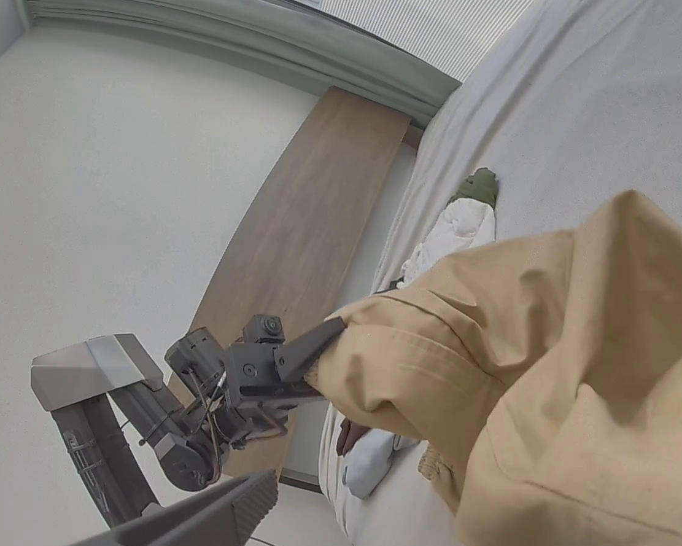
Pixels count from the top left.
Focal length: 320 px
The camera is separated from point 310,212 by 111.8cm.
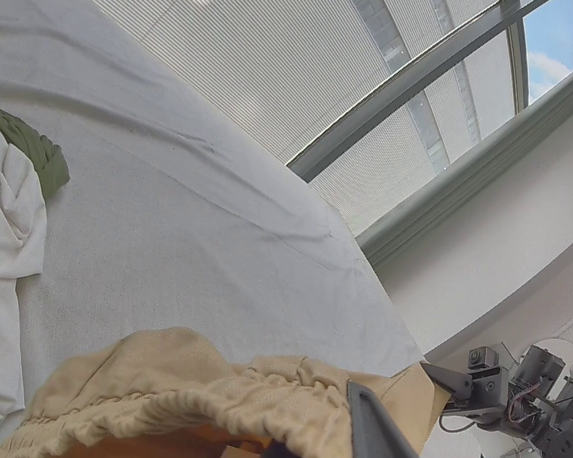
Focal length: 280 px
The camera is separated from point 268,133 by 135.5cm.
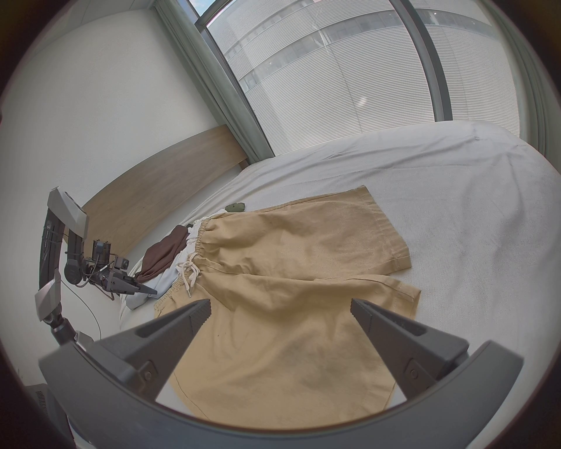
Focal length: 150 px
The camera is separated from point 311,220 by 29.0cm.
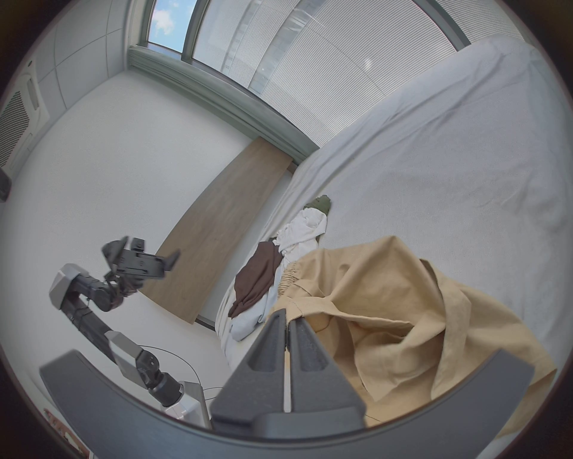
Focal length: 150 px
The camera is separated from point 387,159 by 35.0cm.
